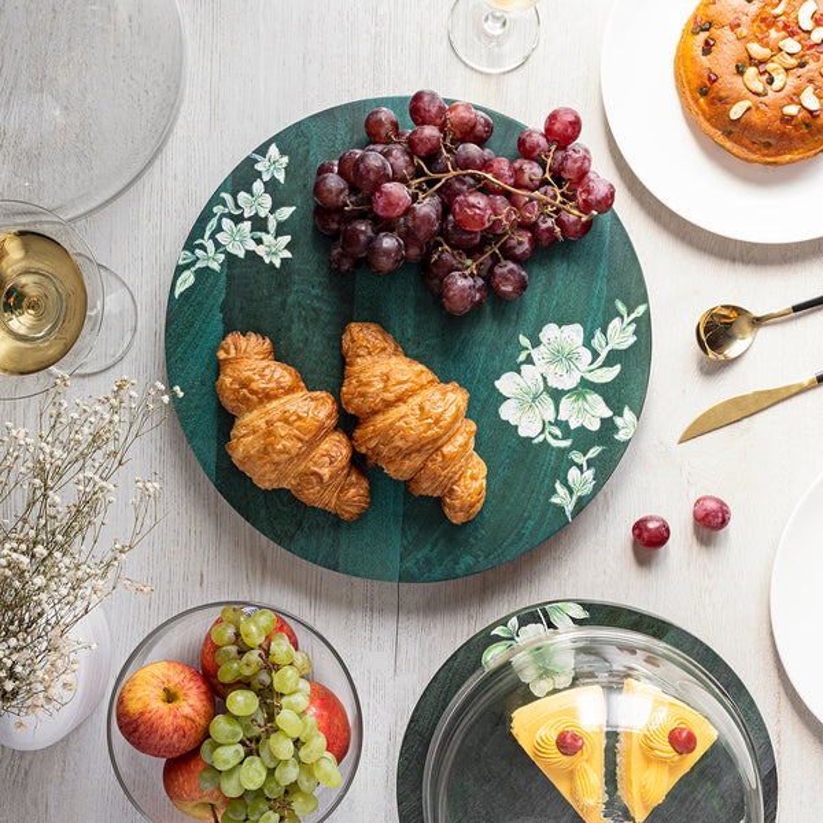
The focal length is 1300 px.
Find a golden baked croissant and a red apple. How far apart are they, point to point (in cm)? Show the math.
Golden baked croissant: pixel (412, 421), depth ≈ 82.9 cm
Red apple: pixel (165, 708), depth ≈ 78.6 cm
Offset across the image ≈ 22.8 cm
Depth offset = 82.9 - 78.6 = 4.3 cm
Straight-line distance = √(offset across the image² + depth offset²) = √(22.8² + 4.3²) = 23.2 cm
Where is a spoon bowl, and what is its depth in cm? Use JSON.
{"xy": [726, 331], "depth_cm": 91.0}
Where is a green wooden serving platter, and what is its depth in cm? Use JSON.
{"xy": [495, 353], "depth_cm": 88.8}
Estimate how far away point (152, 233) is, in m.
0.906
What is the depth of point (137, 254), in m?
0.906
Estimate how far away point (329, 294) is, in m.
0.883
